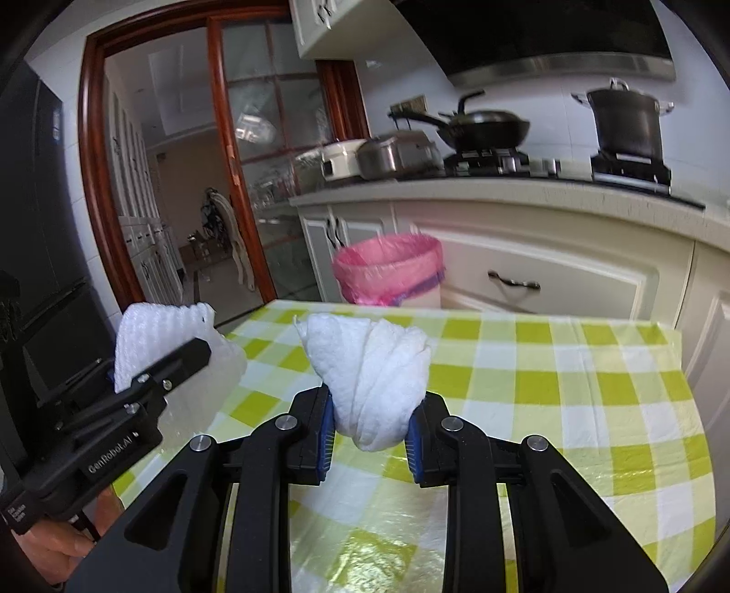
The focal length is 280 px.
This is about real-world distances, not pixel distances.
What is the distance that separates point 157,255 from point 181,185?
2.956 m

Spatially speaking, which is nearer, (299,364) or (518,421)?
(518,421)

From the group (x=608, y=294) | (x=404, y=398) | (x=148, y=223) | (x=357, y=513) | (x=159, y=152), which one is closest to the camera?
(x=404, y=398)

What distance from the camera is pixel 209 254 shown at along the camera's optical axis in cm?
480.1

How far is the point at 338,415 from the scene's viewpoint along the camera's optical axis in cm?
10.0

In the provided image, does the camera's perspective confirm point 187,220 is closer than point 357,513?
No

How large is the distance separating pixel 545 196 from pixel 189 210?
5.553m

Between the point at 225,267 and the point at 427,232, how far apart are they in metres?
3.886

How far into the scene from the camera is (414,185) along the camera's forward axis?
2.073 ft

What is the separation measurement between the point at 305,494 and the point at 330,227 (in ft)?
3.407

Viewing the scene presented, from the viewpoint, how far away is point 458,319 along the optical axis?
0.440 meters

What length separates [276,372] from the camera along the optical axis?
0.404 metres

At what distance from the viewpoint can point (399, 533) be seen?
0.561 ft

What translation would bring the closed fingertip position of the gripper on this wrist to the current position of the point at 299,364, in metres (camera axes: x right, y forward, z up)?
(-0.103, 0.286, -0.059)

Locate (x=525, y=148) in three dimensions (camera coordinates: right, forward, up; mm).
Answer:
(605, 835, 588)

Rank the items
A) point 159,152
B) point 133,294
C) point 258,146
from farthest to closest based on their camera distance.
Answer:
point 159,152 → point 258,146 → point 133,294

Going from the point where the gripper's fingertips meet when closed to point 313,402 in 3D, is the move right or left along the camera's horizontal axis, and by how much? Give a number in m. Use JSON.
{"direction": "left", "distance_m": 0.020}

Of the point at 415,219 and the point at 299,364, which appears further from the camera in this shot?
the point at 415,219

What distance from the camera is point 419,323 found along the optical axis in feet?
1.499

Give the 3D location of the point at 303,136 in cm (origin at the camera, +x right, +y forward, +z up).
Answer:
(-37.5, 143.2, 97.7)

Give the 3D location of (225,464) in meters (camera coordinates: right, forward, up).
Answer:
(-0.040, 0.063, -0.046)

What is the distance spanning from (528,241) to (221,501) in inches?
22.79

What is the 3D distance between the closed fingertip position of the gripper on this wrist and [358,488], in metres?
0.162

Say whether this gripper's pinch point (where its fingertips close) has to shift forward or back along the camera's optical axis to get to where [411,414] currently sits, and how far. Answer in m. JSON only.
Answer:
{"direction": "back", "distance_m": 0.038}

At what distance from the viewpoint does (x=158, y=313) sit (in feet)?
0.432

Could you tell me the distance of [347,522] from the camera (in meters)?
0.187
